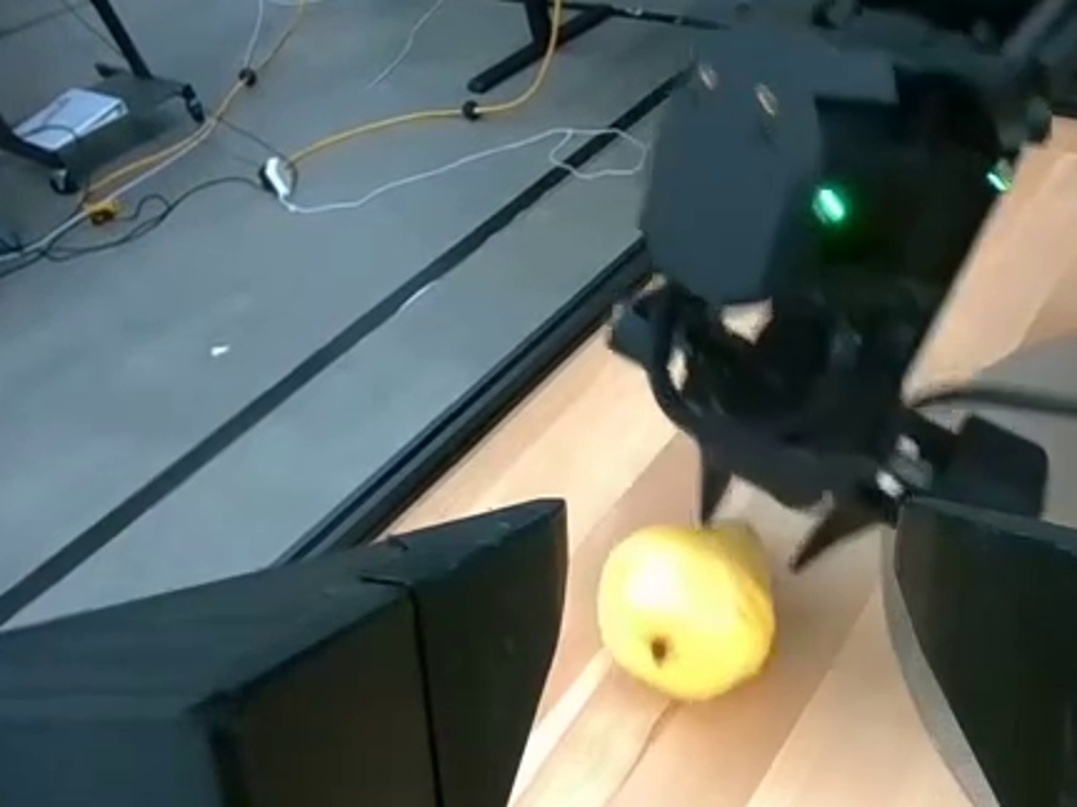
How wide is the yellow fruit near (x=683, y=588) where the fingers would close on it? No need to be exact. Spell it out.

Eight centimetres.

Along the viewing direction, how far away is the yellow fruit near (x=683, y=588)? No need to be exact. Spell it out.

Thirty-six centimetres.

